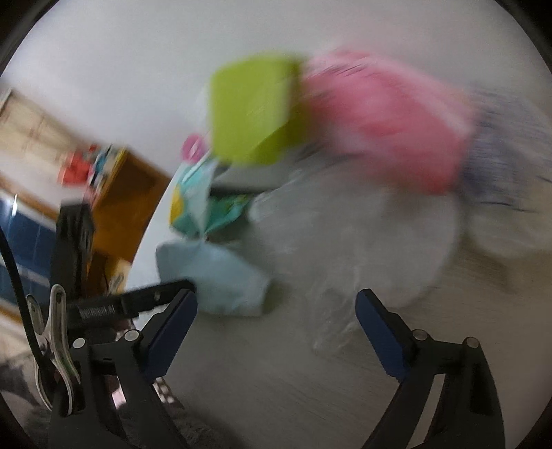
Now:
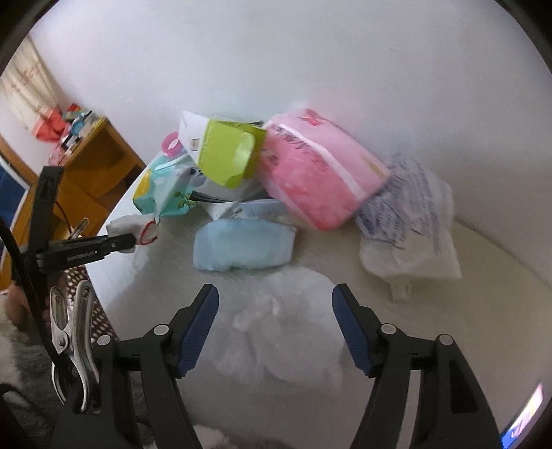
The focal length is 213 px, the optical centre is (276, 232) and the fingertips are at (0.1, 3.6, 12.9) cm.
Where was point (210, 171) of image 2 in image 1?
[231, 147]
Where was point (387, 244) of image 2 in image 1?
[504, 207]
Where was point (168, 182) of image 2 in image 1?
[201, 189]
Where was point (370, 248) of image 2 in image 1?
[481, 217]
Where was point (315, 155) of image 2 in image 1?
[385, 78]
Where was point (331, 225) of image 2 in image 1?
[444, 180]
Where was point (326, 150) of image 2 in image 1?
[397, 73]
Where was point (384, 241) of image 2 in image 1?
[499, 204]
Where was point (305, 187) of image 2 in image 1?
[391, 122]
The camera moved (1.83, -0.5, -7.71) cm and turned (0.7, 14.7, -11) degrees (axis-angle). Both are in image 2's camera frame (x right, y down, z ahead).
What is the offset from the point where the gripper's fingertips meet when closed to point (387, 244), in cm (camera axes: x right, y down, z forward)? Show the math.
Match in image 1: (504, 207)
Lens distortion: too large to triangulate
Depth by eye: about 15.6 cm
Right of the camera: about 9.0 cm
Down from the camera: about 0.9 cm
Offset = (right, down, depth) - fingertips = (9.0, 0.9, 15.6) - (0.1, 3.6, 12.9) = (8.9, -2.7, 2.7) cm
Would closing now pinch that exact spot? no
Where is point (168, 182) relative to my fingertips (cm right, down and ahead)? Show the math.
Match in image 1: (201, 189)
Lens distortion: too large to triangulate
Depth by eye: about 26.5 cm
Right of the camera: about -15.2 cm
Down from the camera: about -7.0 cm
Offset = (right, down, depth) - fingertips = (-15.2, -7.0, 26.5) - (0.1, 3.6, 12.9) = (-15.3, -10.6, 13.6) cm
Would closing now pinch that exact spot? no
